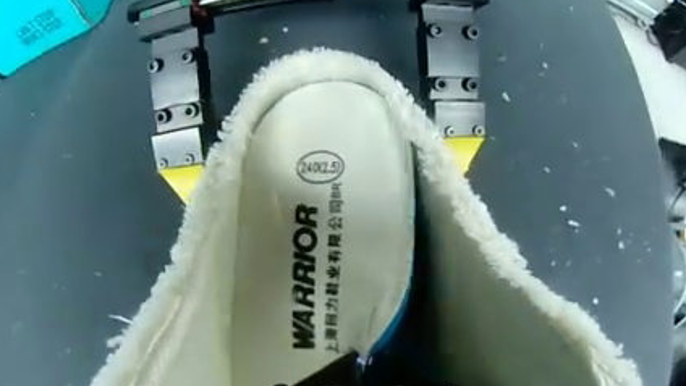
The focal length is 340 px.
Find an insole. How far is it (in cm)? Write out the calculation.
Location: (326, 217)
Edges: (238, 239), (411, 252)
Apparent span = √((411 - 238)² + (252 - 239)²) = 173 px
True span ≈ 5.1 cm
Depth = focal length · true span / apparent span = 340 · 5.1 / 173 = 10.0 cm
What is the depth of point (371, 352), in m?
0.102
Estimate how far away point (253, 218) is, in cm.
9.5
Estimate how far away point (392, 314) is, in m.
0.101
